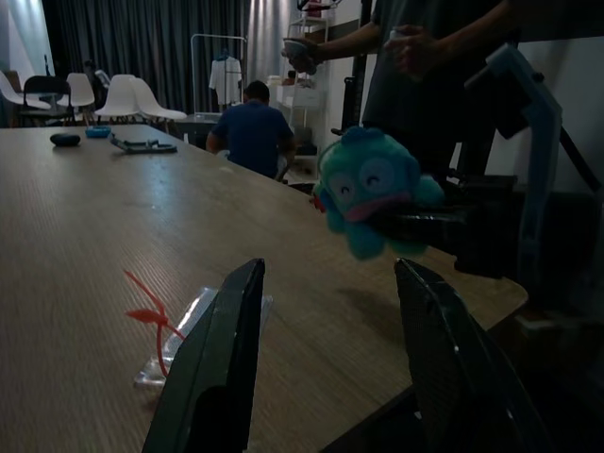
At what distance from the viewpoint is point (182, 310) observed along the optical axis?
31.2 cm

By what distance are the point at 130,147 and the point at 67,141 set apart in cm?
14.5

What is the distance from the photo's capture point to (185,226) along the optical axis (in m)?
0.498

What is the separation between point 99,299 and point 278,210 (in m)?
0.304

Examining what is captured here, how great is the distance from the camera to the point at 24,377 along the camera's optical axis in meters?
0.233

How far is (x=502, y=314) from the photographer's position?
1.039ft

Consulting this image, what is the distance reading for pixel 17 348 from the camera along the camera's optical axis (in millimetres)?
256

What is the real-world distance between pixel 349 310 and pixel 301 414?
0.116 meters

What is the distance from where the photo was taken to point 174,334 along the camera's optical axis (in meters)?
0.274

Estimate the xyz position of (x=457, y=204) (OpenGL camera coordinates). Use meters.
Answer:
(0.099, 0.008, -0.257)

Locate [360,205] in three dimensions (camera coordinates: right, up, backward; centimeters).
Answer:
(3.9, 0.9, -28.6)

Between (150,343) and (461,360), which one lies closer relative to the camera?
(461,360)

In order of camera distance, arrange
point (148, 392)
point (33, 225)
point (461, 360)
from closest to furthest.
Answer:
point (461, 360) → point (148, 392) → point (33, 225)

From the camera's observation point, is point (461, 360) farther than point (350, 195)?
No

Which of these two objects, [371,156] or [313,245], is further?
[313,245]

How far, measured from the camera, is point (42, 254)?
0.388m

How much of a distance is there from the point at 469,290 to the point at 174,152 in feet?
2.460

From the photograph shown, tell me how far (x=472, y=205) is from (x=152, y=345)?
0.235m

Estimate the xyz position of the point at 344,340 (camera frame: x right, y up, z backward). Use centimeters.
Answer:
(2.8, -9.2, -28.8)

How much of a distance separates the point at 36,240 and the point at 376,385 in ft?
1.281

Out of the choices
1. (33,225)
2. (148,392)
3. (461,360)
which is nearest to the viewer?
(461,360)

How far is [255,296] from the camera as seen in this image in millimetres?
91

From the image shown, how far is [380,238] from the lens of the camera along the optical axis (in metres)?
0.295
